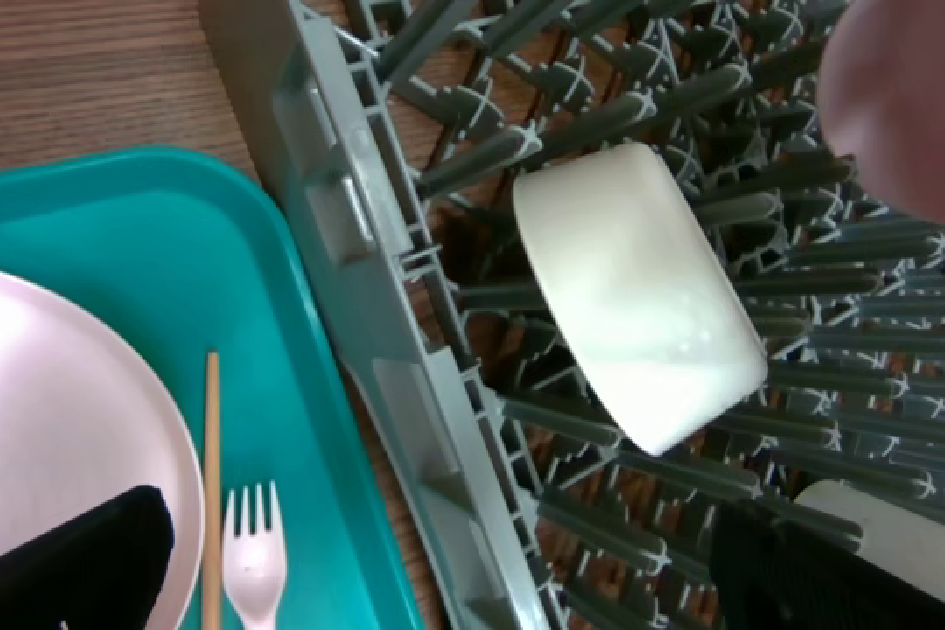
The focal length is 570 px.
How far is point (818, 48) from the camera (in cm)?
28.7
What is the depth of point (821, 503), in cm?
30.9
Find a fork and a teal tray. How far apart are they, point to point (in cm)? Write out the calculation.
Fork: pixel (256, 545), depth: about 23.0 cm
Teal tray: pixel (139, 228), depth: about 22.0 cm
Gap in the image plane: about 13.4 cm
Depth gap = 23.0 - 22.0 = 1.0 cm
Distance = sqrt(gap in the image plane^2 + depth gap^2) = sqrt(13.4^2 + 1.0^2) = 13.4 cm
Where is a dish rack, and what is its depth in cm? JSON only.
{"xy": [564, 518], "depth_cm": 24.8}
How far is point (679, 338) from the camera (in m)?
0.167
